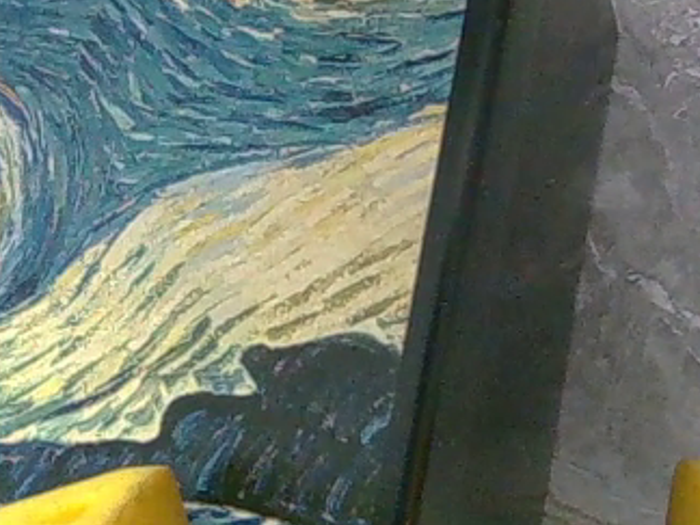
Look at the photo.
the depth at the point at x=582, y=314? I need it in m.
0.163
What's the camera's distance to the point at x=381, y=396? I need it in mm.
87
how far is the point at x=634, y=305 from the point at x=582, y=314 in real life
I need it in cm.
1.0
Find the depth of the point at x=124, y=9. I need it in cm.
10.8
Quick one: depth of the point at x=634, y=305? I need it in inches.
6.3
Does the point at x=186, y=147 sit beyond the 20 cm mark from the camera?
No
